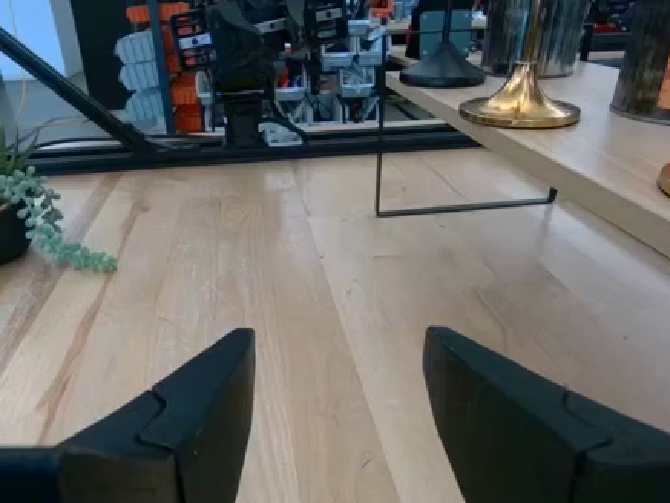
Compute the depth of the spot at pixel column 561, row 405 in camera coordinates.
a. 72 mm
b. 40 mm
a.

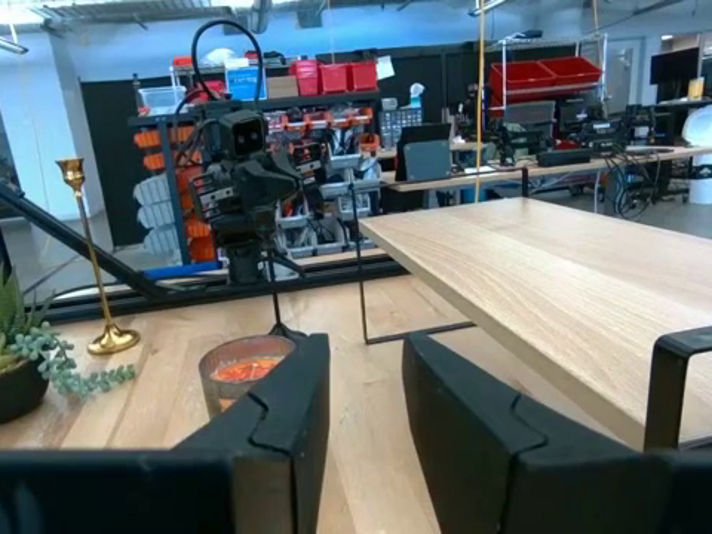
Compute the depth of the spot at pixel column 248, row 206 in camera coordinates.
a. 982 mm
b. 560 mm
b.

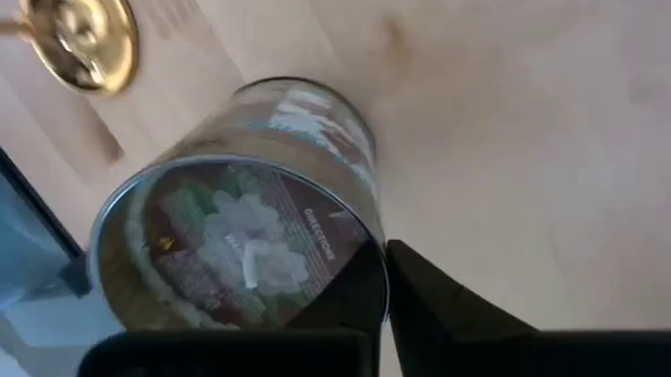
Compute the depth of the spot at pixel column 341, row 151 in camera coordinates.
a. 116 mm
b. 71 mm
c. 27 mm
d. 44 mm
a.

